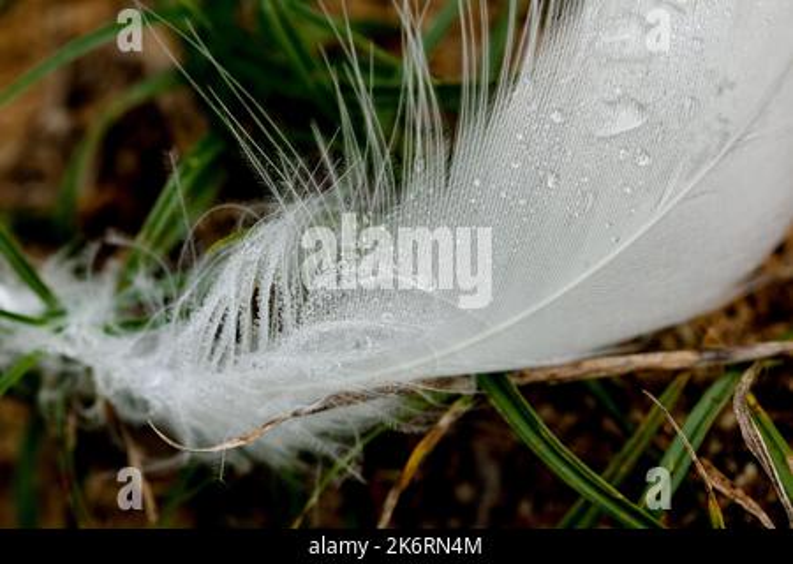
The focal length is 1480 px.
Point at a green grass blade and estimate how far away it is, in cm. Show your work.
Pixel: (561, 453)
Opposite edges: (480, 378), (656, 527)
Size in pixels = √((656 − 480)² + (527 − 378)²) = 231 px
Actual size ≈ 1.8 cm
Depth = focal length × actual size ÷ size in pixels = 1480 × 1.8 ÷ 231 = 11.5 cm
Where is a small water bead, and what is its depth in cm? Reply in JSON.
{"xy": [621, 118], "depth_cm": 10.7}
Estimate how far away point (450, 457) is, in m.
0.132
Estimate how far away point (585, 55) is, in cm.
10.6
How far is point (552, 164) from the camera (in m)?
0.107
